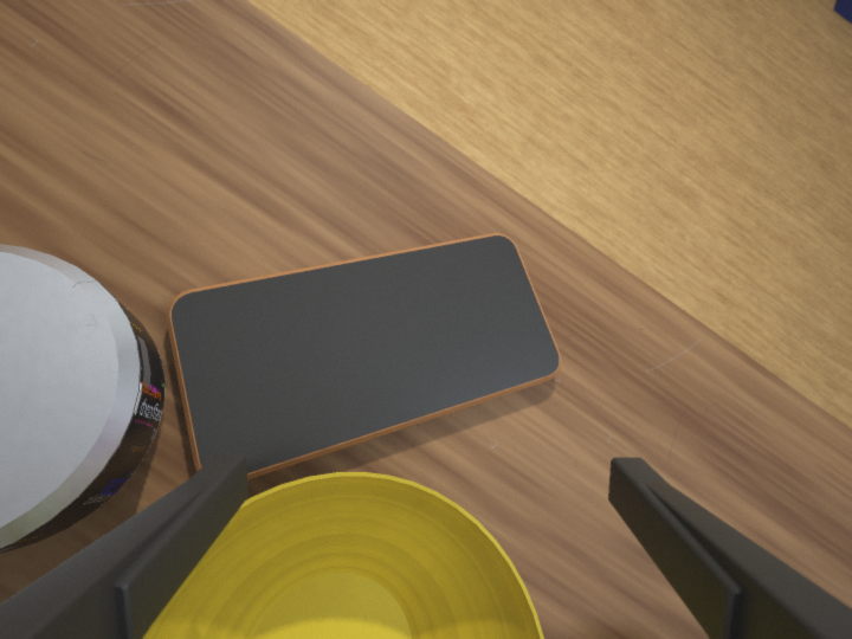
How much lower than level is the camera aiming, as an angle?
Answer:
66 deg.
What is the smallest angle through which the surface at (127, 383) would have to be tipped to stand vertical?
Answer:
45 deg.
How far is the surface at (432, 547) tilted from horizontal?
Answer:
46 deg.
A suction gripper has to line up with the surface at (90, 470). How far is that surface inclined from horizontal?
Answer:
46 deg.
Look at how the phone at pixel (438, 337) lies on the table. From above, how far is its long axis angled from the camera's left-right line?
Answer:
19 deg.
